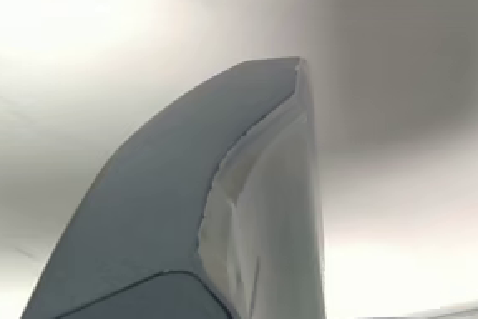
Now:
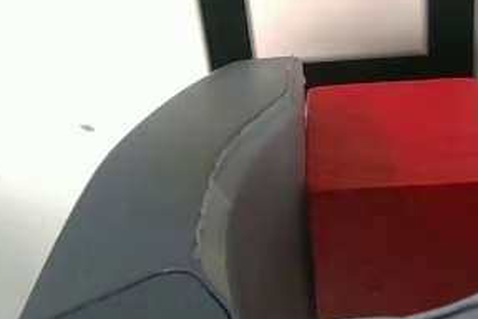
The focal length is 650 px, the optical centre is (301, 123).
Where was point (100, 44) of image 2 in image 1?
out of view
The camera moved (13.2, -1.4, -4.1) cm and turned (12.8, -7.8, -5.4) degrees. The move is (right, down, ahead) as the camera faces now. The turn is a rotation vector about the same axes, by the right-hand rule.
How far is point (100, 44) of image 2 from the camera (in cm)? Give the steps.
Same point in image 1: out of view, so can't triangulate
Depth by eye: about 23.7 cm
